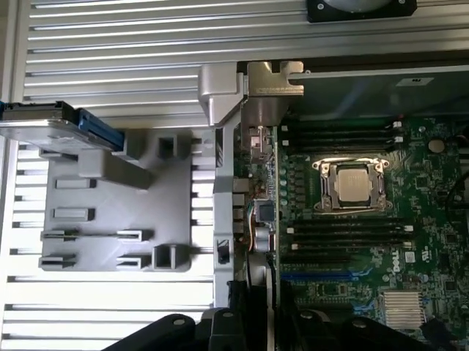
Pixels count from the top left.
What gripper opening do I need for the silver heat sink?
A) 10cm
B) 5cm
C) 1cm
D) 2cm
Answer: B) 5cm
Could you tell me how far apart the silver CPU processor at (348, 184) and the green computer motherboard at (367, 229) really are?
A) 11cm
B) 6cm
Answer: B) 6cm
